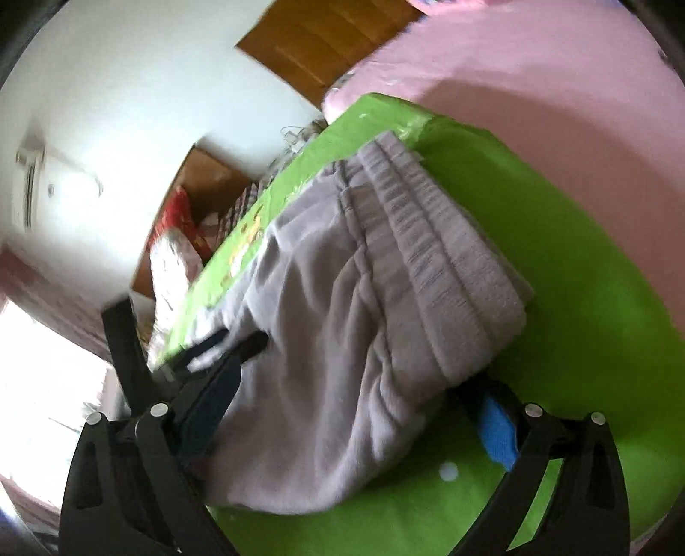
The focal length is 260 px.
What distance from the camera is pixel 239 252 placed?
413mm

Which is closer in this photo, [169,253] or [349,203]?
[349,203]

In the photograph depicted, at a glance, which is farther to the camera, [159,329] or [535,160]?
[159,329]

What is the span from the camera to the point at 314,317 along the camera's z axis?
0.500 ft

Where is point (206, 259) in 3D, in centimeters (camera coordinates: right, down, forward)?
(-75.0, -12.9, 129.9)

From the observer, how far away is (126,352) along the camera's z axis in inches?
5.73

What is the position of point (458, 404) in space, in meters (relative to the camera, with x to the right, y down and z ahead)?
(0.052, 0.055, 0.102)

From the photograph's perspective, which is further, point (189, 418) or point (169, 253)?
point (169, 253)

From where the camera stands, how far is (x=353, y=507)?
105mm

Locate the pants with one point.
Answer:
(355, 324)

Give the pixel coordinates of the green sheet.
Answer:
(577,265)

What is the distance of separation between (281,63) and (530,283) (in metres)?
1.46

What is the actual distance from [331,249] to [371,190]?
0.04 m

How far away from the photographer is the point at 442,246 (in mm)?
104

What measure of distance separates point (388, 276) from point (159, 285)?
1788 millimetres

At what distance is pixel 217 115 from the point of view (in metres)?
1.16

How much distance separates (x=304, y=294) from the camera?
158mm

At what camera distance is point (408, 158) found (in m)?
0.15

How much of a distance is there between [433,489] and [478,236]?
0.11 meters
